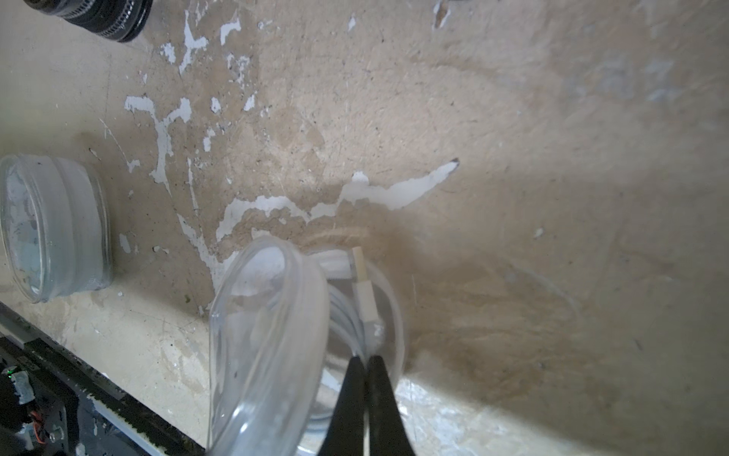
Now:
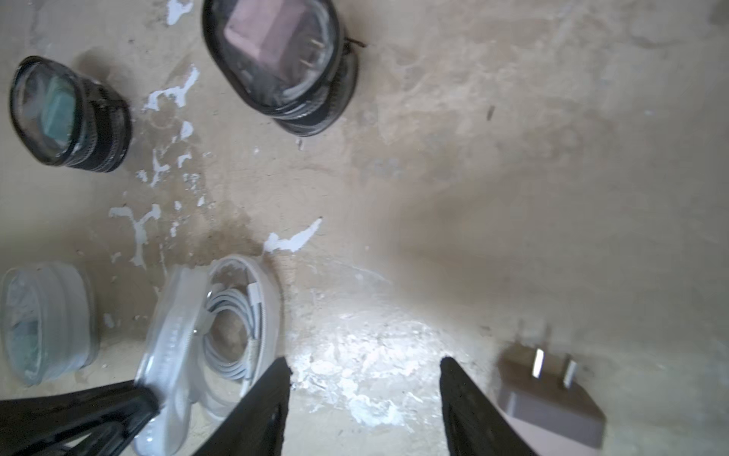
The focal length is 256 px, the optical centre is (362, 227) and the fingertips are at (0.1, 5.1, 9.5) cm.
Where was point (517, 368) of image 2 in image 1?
out of view
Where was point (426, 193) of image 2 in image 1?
[718, 148]
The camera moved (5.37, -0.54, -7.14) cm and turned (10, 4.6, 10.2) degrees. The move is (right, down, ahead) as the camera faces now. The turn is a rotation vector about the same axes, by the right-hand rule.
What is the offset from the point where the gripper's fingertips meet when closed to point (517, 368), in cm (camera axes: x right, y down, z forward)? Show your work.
Match in image 1: out of view, so can't triangulate
Estimated depth ≈ 13.5 cm
Right of the camera ≈ 8.2 cm
Down from the camera ≈ 7.0 cm
From the fingertips = (right, down, depth) - fingertips = (8.2, 7.0, 13.5) - (0.1, 5.1, 9.5) = (8.1, 1.9, 4.0) cm
If I closed now, would that point be between the fingertips? no
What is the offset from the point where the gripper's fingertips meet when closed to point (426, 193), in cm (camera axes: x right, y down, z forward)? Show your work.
Match in image 1: (718, 148)
Lens distortion: small
Corrected for the turn = (718, 148) rotated by (-10, -4.6, -10.2) degrees = (635, 149)
Disparity in x = 635 - 426 = 209 px
Pixels from centre = 635 - 362 = 273 px
Depth = (focal length × move right - pixels from centre × move ahead) / disparity = (256 × 5.37 - 273 × (-7.14)) / 209 = (1374.72 - (-1949.22)) / 209 = 3323.94 / 209 = 15.9 cm
Right of the camera = (x - centre x) × depth / focal length = (426 - 362) × 15.9 / 256 = 4.0 cm
Down from the camera = (y - centre y) × depth / focal length = (193 - 227) × 15.9 / 256 = -2.1 cm
From the fingertips = (right, down, depth) - fingertips = (4.0, -2.1, 15.9) - (0.1, 5.1, 9.5) = (3.9, -7.2, 6.4) cm
If I closed now, would that point be between the fingertips? no
